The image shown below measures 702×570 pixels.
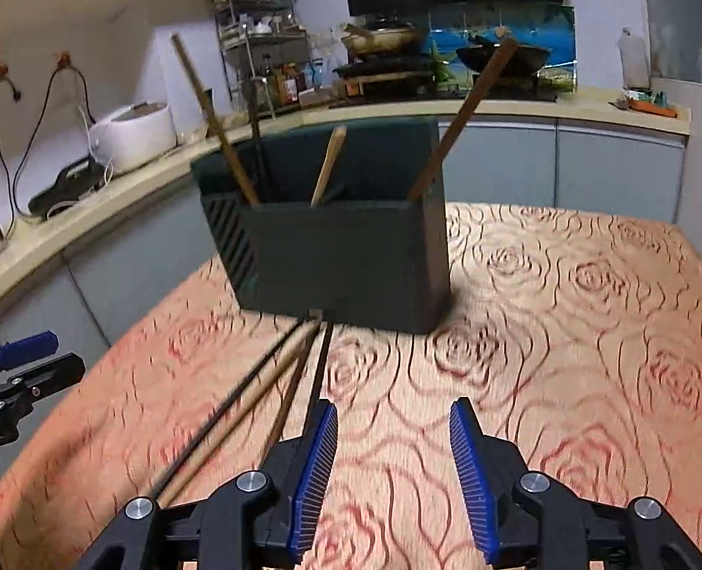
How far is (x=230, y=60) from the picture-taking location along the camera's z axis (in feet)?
4.387

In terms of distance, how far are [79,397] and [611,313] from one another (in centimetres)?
52.7

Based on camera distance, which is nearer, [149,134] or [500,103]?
[500,103]

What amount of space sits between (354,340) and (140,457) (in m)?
0.205

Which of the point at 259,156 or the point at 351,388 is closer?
the point at 351,388

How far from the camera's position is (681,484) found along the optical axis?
0.453 ft

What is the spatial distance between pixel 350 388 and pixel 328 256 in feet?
0.340

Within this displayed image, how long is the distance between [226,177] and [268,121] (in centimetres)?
114.0

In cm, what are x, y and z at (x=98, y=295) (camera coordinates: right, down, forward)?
(-53.7, 1.1, 68.4)

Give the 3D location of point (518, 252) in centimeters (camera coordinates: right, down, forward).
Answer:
(18.4, -3.8, 39.6)

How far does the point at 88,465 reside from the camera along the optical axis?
0.786 feet

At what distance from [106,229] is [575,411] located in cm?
84.5

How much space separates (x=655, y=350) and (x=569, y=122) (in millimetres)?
862

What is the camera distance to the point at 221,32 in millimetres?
1244

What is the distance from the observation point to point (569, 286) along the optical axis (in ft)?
1.072

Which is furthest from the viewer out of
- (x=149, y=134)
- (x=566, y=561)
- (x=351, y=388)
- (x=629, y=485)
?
(x=149, y=134)

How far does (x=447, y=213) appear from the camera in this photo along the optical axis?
0.517 meters

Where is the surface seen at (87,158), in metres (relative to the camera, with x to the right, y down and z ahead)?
(-0.787, -0.385, 0.893)

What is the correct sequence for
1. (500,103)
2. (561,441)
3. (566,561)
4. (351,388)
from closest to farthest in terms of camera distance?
(566,561), (561,441), (351,388), (500,103)

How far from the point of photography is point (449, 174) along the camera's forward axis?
3.610 feet

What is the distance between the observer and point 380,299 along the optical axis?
0.303 m

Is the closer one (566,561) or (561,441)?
(566,561)

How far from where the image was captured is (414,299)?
29.0 cm
